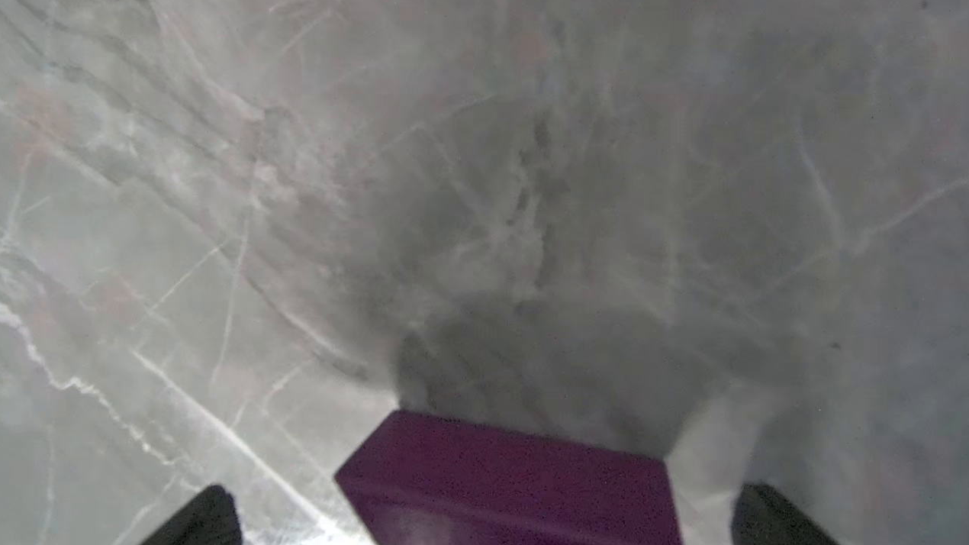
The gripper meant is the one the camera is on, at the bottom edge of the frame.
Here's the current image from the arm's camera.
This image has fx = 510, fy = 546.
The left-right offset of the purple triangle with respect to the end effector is 0.4cm right.
